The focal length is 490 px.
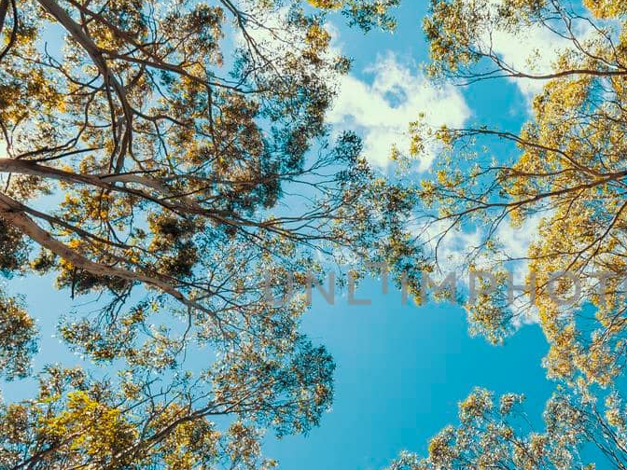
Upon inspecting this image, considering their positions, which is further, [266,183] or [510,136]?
[266,183]

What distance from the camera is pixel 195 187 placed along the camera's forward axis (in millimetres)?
7412

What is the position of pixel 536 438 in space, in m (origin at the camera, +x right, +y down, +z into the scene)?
(3.83, 3.54, 7.46)

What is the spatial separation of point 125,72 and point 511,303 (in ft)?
19.4

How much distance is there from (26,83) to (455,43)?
210 inches

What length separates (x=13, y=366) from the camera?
8.87m

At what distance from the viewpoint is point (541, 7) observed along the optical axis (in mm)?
5955

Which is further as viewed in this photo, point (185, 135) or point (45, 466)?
point (185, 135)

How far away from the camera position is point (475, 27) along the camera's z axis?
629cm

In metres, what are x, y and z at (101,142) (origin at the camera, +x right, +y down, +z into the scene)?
(-2.54, -1.17, 8.24)

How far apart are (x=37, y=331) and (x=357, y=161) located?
5451 millimetres

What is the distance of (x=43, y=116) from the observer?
7.91 metres

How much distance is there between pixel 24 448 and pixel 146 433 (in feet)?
3.74

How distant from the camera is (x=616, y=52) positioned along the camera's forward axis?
18.9 feet

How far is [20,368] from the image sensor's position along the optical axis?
8883 mm

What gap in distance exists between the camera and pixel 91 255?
709 cm

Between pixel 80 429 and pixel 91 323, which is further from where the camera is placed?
pixel 91 323

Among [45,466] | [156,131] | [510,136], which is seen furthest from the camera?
[156,131]

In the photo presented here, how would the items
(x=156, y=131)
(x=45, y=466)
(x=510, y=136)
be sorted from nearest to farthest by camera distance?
(x=510, y=136)
(x=45, y=466)
(x=156, y=131)

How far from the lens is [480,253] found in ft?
22.1

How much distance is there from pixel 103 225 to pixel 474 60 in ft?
17.0

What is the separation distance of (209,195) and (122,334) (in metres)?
2.72

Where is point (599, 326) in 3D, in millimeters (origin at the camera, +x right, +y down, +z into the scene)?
(4563, 1463, 6778)
